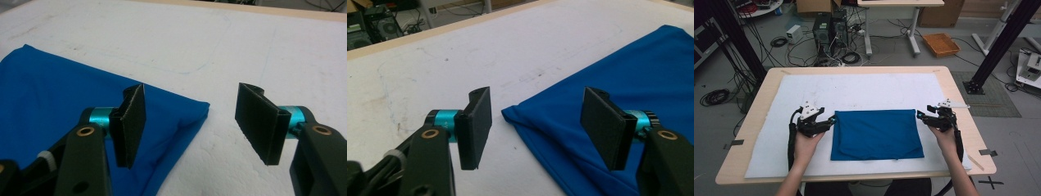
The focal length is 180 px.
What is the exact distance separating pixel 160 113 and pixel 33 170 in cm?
12.6

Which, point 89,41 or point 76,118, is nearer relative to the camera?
point 76,118

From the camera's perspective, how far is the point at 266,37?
0.269 metres

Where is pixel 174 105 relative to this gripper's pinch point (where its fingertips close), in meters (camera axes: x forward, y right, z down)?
(0.076, -0.008, 0.002)

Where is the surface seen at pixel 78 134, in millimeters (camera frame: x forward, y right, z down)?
(67, -36, 14)

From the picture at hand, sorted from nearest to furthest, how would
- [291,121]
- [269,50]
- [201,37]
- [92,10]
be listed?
1. [291,121]
2. [269,50]
3. [201,37]
4. [92,10]

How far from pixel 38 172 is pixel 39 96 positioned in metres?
0.211

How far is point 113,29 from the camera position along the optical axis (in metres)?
0.348

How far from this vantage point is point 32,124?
20.2 centimetres

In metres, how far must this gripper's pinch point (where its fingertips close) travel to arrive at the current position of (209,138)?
0.069

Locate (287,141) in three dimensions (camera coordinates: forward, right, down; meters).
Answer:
(0.157, 0.102, 0.039)

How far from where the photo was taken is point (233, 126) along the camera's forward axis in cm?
17.4

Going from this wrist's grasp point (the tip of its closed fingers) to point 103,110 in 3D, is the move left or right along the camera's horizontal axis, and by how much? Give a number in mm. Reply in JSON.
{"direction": "left", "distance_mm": 42}

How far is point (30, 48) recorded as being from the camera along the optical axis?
0.307 m

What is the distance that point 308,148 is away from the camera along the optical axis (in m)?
0.061

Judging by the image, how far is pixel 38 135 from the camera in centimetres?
19.1

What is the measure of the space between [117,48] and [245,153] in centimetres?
24.8

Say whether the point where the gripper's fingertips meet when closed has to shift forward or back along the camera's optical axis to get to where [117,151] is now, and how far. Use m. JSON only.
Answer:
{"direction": "back", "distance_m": 0.034}

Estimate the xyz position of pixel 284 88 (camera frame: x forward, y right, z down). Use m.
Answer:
(0.198, 0.124, -0.010)

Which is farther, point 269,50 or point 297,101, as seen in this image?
point 269,50

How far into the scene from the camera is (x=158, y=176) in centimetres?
14.5

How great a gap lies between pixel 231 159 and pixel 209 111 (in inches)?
2.15

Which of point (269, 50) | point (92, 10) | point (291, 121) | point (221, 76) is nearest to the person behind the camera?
point (291, 121)

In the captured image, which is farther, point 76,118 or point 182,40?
point 182,40

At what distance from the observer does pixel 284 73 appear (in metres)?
0.213

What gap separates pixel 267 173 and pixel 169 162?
79mm

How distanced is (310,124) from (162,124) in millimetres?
124
